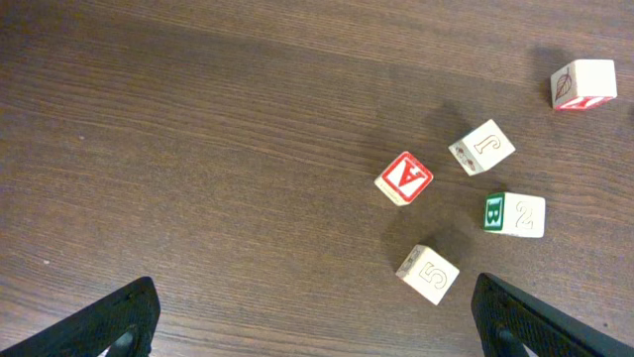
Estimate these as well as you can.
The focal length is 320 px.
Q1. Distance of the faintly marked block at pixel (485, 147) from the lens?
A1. Approx. 0.246 meters

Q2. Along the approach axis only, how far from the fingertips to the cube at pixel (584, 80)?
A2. Approx. 0.193 meters

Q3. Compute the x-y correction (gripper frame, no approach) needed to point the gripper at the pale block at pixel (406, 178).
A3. 0.067 meters to the right; 0.033 meters down

